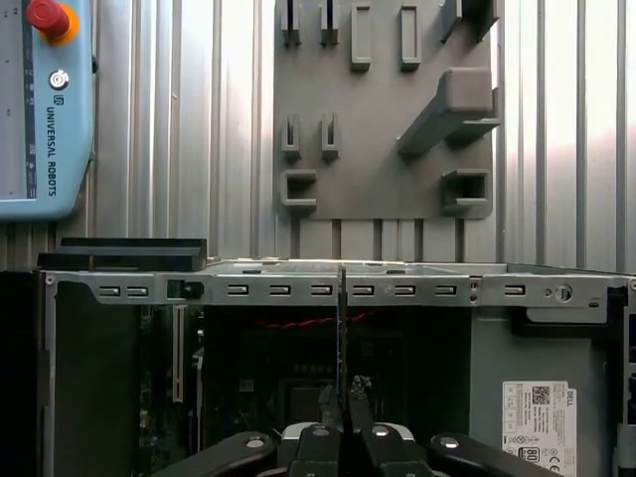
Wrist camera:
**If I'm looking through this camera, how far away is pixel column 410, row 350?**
From the viewpoint of this photo, pixel column 410, row 350 is 14.4 inches away.

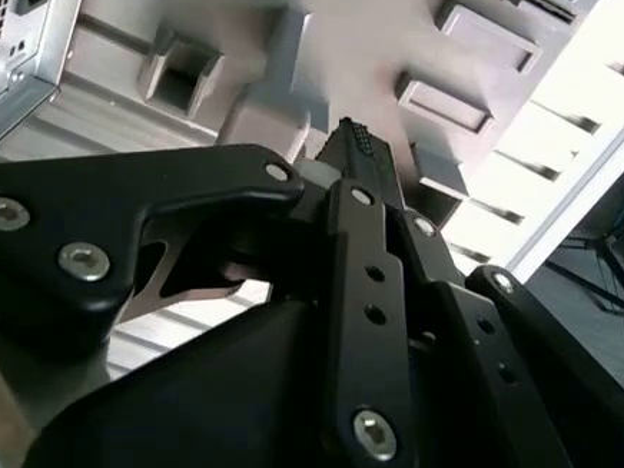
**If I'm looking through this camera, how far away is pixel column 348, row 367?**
From the viewpoint of this photo, pixel column 348, row 367 is 2.9 inches away.

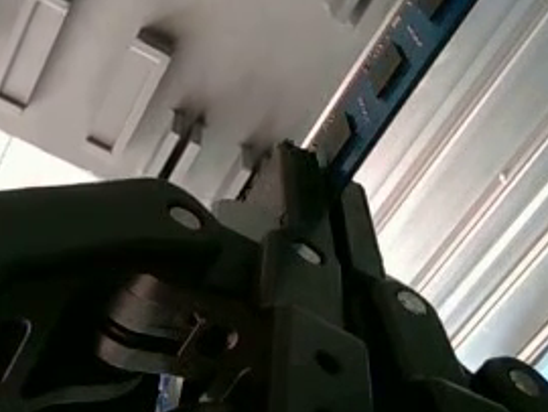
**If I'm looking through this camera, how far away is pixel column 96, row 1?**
From the viewpoint of this photo, pixel column 96, row 1 is 13.7 inches away.

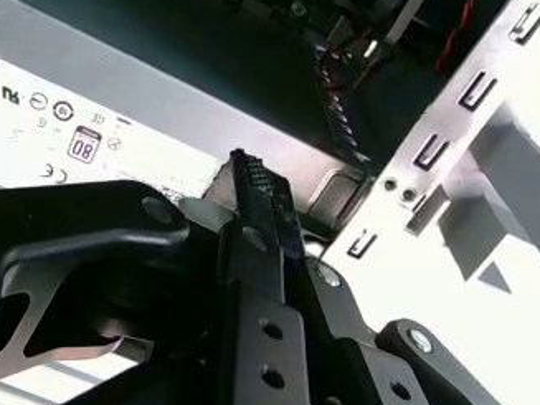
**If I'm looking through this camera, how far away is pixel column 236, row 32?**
From the viewpoint of this photo, pixel column 236, row 32 is 11.8 inches away.

